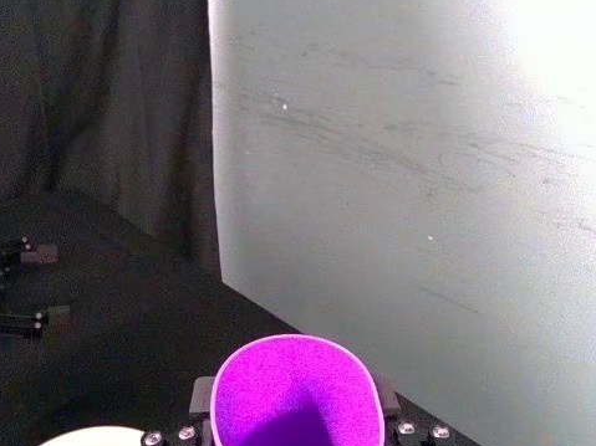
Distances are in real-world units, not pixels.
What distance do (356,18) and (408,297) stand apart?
1.494 feet

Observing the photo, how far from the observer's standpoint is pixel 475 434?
0.833m

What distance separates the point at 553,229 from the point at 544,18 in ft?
0.859

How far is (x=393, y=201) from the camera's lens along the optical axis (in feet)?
2.617

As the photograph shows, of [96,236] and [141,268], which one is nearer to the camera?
[141,268]

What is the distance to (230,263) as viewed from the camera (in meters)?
1.132

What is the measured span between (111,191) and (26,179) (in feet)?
0.531

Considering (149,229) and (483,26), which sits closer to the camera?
(483,26)

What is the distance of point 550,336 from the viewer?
702mm

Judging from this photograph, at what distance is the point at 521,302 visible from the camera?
713 millimetres

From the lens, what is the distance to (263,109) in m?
0.923

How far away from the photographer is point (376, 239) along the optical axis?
0.840 metres

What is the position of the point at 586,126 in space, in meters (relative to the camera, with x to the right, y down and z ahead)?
(0.341, -0.115, 0.604)

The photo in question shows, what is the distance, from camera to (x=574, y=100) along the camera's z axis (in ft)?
1.978

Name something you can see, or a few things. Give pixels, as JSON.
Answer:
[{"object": "cup", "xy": [293, 427]}]

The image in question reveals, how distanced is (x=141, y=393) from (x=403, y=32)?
58.8cm

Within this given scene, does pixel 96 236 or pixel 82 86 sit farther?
pixel 82 86

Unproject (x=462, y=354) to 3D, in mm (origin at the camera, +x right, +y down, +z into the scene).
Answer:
(258, 209, 801)
